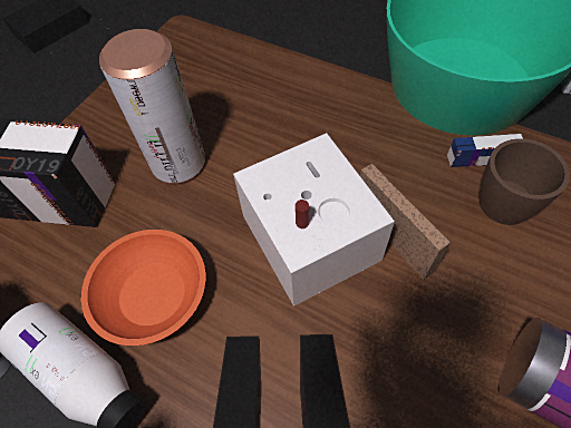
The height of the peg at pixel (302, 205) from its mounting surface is 2.3 centimetres.
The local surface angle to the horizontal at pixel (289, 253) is 1°.
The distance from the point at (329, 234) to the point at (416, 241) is 7.3 centimetres.
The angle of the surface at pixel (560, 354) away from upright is 89°.
